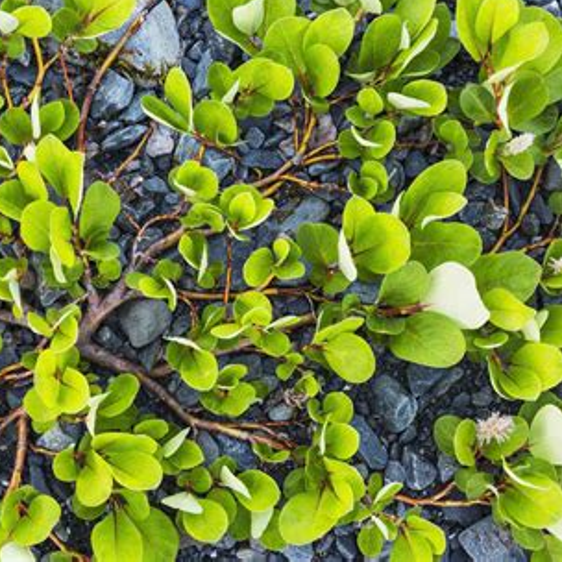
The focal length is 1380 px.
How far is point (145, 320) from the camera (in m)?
0.610
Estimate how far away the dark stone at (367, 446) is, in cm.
60.8
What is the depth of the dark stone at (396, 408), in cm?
61.0
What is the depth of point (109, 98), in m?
0.630
